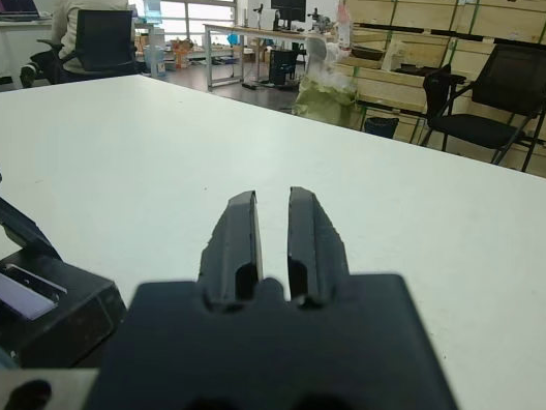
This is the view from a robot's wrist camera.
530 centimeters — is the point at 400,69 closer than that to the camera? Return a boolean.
true
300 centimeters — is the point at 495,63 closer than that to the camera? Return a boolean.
true
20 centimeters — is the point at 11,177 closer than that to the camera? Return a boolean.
false
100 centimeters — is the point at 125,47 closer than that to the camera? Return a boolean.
false
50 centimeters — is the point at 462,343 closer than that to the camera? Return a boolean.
true
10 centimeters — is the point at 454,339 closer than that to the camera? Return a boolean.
false
